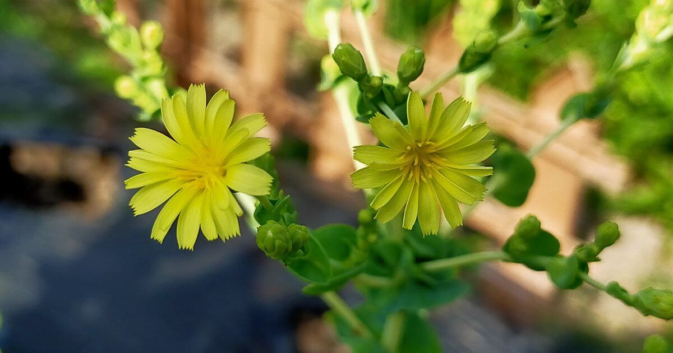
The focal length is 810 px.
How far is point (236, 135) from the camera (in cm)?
6.5
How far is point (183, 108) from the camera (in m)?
0.065
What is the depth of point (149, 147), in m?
0.067
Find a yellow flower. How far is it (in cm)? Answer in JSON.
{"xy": [198, 167], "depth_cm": 6.7}
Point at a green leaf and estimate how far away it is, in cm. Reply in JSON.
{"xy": [512, 175], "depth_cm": 8.6}
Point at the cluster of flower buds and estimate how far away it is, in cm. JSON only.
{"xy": [377, 83], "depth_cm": 6.9}
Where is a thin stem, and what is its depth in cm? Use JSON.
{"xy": [342, 89], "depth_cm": 9.0}
